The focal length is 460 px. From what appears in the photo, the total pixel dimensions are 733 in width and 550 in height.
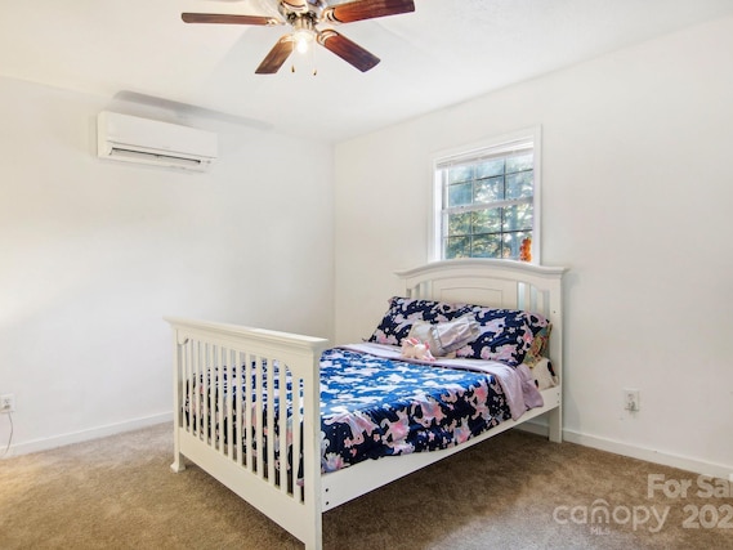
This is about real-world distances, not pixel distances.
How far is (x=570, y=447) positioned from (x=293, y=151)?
327 cm

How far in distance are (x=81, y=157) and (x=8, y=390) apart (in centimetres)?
156

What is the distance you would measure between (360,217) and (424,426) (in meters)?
2.63

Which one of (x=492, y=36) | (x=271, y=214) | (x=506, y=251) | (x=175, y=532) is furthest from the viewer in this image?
(x=271, y=214)

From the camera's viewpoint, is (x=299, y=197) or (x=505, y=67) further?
(x=299, y=197)

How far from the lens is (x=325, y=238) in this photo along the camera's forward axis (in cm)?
453

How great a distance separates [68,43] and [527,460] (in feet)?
11.3

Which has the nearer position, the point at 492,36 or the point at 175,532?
the point at 175,532

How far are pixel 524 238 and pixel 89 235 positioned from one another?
3.00 meters

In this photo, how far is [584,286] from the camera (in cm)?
287

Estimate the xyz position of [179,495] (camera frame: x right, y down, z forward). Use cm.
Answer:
(-92, 108, 227)

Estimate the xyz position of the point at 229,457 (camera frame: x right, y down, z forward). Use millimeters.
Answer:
(-622, 835, 2106)

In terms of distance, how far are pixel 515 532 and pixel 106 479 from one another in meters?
2.09

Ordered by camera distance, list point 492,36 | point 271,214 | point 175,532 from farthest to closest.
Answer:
point 271,214 > point 492,36 > point 175,532

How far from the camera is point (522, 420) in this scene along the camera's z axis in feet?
8.54

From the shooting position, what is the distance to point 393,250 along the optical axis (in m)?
4.03

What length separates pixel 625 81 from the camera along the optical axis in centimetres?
269

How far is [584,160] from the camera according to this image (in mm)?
2867

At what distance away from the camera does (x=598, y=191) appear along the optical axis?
2.81 m

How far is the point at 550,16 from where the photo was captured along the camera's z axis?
2.29 m

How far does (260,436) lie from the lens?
1885 mm

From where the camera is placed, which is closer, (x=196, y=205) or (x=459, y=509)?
(x=459, y=509)

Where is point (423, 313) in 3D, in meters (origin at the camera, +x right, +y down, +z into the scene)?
(0.41, 0.28, 3.35)
